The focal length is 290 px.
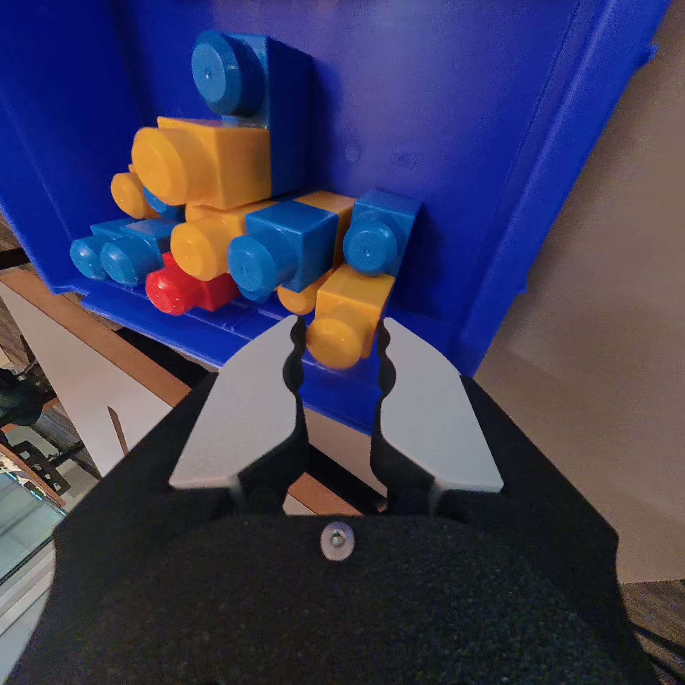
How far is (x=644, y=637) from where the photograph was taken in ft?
4.476

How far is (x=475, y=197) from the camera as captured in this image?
156 mm

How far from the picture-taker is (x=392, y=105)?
0.495ft

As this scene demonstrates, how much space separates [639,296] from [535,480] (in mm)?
152

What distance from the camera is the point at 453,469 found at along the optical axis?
6.5 cm

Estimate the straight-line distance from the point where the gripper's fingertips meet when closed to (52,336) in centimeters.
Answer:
46.1

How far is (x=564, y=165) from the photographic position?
10.0 cm

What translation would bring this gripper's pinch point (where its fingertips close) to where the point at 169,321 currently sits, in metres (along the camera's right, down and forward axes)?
(-0.113, -0.004, 0.045)

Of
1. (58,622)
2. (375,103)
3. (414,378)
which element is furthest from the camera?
(375,103)

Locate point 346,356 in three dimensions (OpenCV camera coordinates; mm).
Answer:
(2, 6, 126)

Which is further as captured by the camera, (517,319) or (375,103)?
(517,319)

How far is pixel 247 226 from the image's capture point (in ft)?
0.437

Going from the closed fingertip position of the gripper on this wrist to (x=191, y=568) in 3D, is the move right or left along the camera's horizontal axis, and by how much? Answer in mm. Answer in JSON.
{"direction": "left", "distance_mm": 23}

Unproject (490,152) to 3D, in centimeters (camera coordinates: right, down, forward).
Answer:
(7.4, -9.5, 14.4)

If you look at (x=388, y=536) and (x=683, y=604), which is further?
(x=683, y=604)

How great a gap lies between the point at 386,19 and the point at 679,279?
187 mm

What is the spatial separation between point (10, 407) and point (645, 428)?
12.380ft

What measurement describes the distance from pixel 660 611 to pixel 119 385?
7.200 feet

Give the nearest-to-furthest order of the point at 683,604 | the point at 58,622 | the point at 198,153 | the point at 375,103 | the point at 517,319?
the point at 58,622 → the point at 198,153 → the point at 375,103 → the point at 517,319 → the point at 683,604

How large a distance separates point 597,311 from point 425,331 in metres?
0.093

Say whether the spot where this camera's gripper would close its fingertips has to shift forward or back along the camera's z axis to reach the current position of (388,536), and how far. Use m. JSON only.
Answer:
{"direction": "back", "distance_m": 0.094}

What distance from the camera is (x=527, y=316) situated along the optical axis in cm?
17.8

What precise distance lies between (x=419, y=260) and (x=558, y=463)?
19.5 centimetres

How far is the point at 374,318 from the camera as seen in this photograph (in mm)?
131

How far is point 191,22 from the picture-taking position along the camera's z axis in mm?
169

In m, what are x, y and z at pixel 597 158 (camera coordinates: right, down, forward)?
(0.115, -0.083, 0.130)

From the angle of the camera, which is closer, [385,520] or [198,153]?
[385,520]
